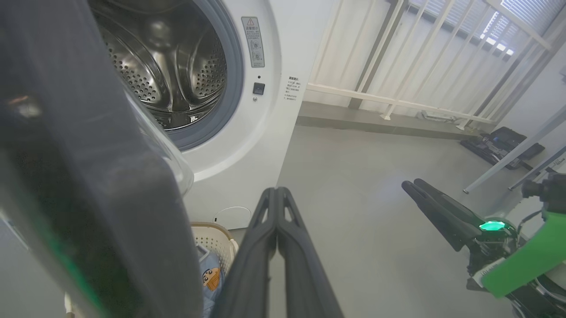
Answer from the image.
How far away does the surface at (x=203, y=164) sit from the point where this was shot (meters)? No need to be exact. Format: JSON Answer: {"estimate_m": 0.48}
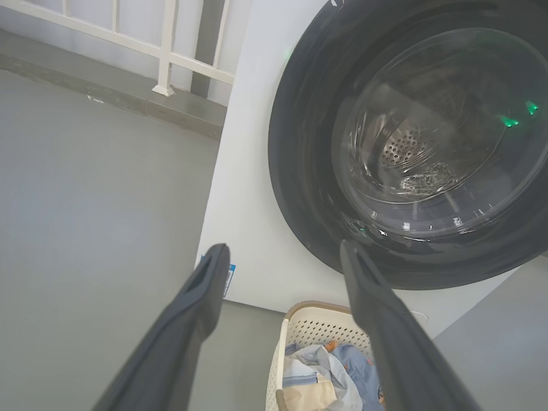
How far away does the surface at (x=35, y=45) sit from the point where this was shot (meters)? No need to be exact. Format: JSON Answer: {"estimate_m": 0.96}
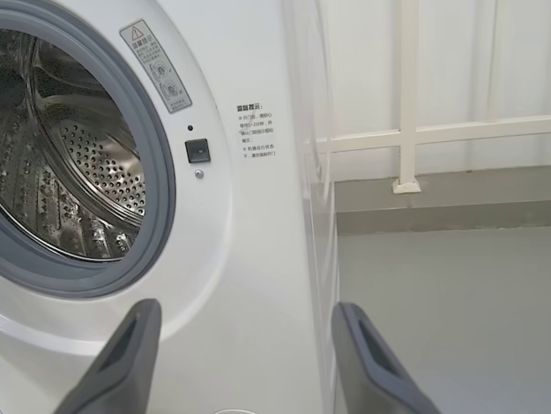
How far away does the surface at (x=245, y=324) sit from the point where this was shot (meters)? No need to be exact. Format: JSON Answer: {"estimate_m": 0.44}
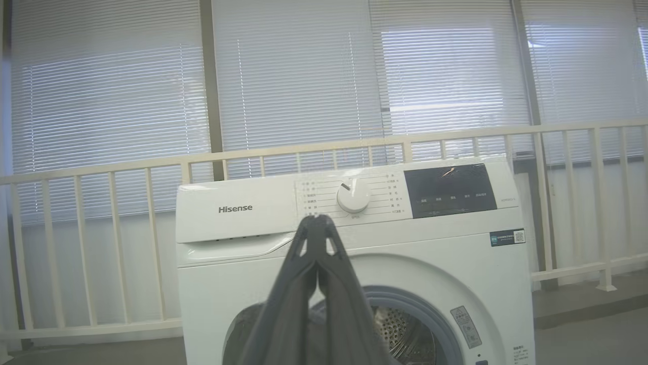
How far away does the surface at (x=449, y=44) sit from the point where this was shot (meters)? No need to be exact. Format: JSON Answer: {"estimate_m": 1.25}
